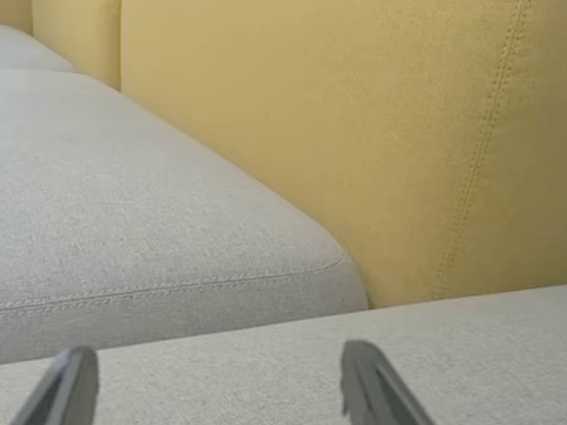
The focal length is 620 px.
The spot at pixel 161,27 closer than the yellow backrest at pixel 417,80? no
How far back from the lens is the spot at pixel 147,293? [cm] 49.9cm
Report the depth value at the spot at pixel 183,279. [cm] 52.0cm
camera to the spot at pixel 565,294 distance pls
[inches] 20.4in
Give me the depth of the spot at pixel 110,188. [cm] 62.4cm
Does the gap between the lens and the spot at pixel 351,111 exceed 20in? yes
